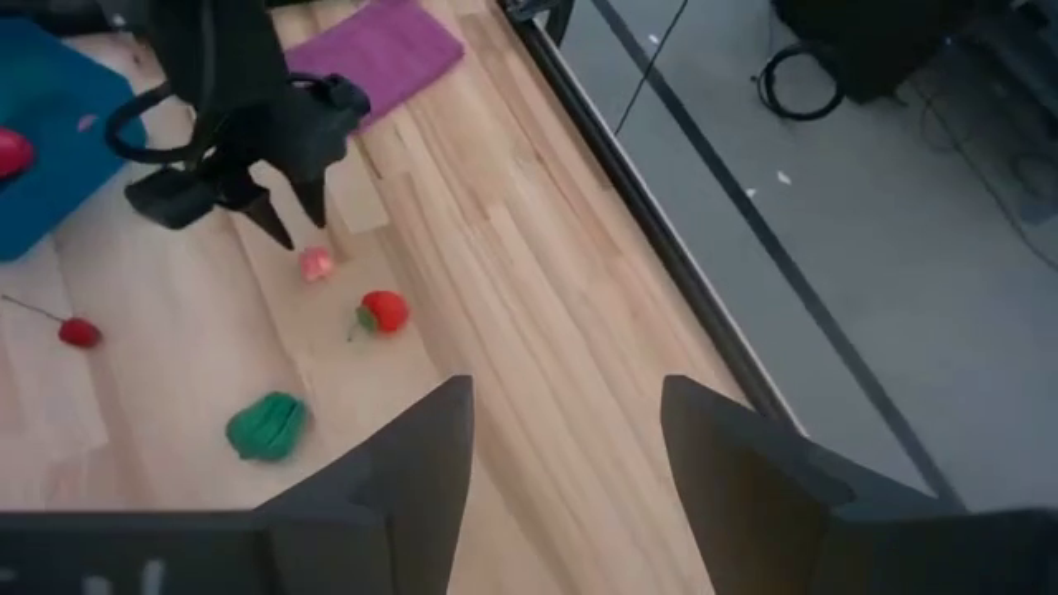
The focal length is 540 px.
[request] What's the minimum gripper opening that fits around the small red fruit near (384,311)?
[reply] 44 mm
